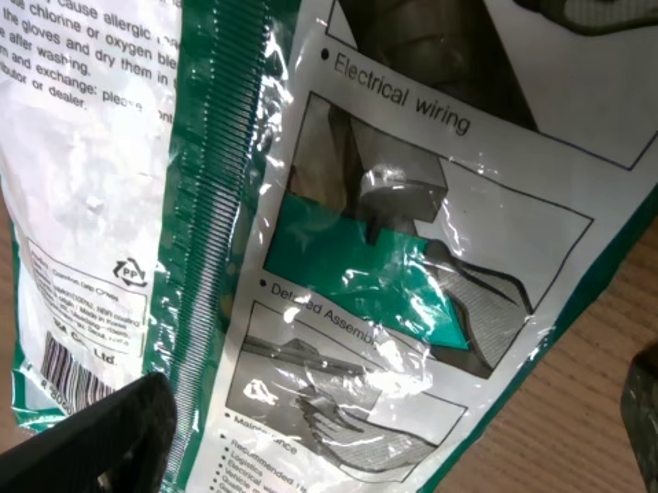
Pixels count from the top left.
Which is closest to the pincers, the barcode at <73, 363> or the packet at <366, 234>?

packet

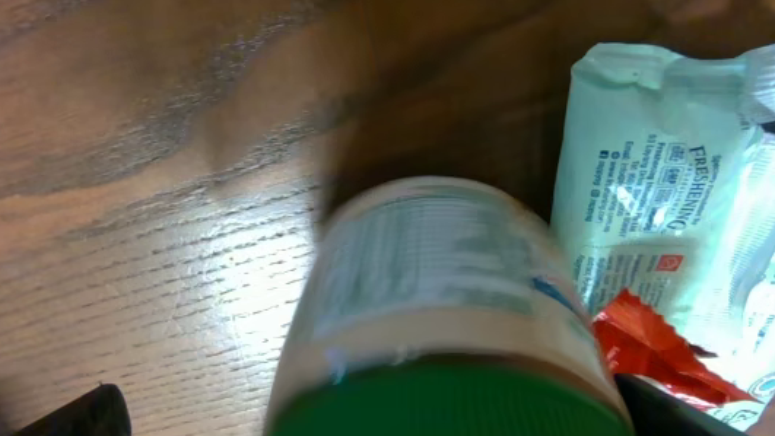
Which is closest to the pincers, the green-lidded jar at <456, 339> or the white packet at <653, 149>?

green-lidded jar

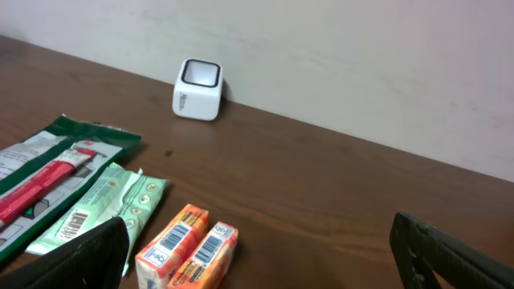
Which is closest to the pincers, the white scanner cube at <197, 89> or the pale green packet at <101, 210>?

pale green packet

